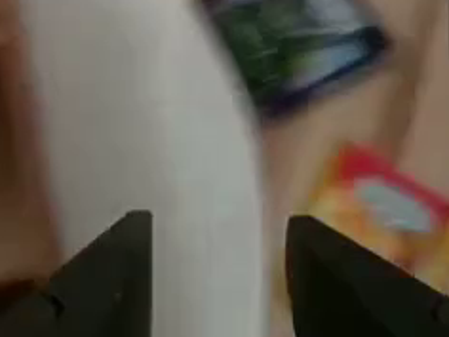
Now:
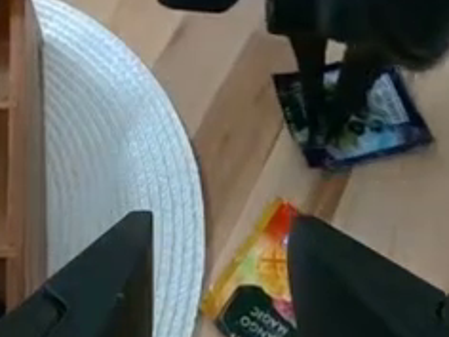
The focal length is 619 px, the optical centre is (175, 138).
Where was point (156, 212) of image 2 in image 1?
[201, 168]
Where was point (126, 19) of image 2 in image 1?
out of view
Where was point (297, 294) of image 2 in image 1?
on the gripper
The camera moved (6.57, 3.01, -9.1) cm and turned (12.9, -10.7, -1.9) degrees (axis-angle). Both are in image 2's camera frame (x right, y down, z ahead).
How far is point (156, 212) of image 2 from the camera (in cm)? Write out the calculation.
Match in image 1: (201, 168)
Lens distortion: small
Without the rotation = (201, 168) rotated by (-12.9, 10.7, 1.9) degrees = (319, 318)
Shift in x = 319 − 156 = 163 px
Pixels from centre = 319 − 175 = 144 px
Depth = (focal length × move right − pixels from centre × move ahead) ÷ shift = (619 × 6.57 − 144 × (-9.1)) ÷ 163 = (4066.83 − (-1310.4)) ÷ 163 = 5377.23 ÷ 163 = 33.0 cm
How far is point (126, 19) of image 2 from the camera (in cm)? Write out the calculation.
Match in image 1: out of view, so can't triangulate
Estimated depth ≈ 40.2 cm
